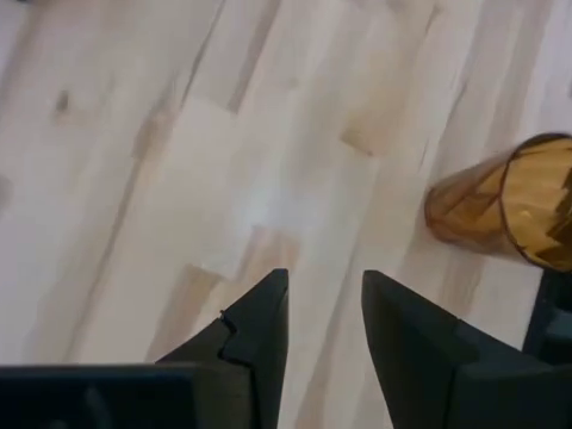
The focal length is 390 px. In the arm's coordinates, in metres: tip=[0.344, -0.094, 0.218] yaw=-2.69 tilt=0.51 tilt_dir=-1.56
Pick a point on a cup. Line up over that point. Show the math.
Cup: pixel (527, 203)
Where the gripper would land: (243, 269)
Offset right in the image ≈ 0.181 m
Offset up in the image ≈ 0.046 m
Image right, in the arm's axes = (cos(yaw), sin(yaw)) = (cos(-2.69), sin(-2.69)) = (-0.900, -0.436)
Image up, in the arm's axes = (-sin(yaw), cos(yaw)) = (0.436, -0.900)
Move = offset right × image right + offset up × image up = 0.181 × (-0.900, -0.436) + 0.046 × (0.436, -0.900) = (-0.143, -0.120) m
Target = tip + move = (0.344, -0.094) + (-0.143, -0.120) = (0.201, -0.214) m
Length of the move = √((-0.143)² + (-0.120)²) = 0.187 m
Lined up to begin with (within 0.02 m)? 0.187 ≥ 0.02, so no
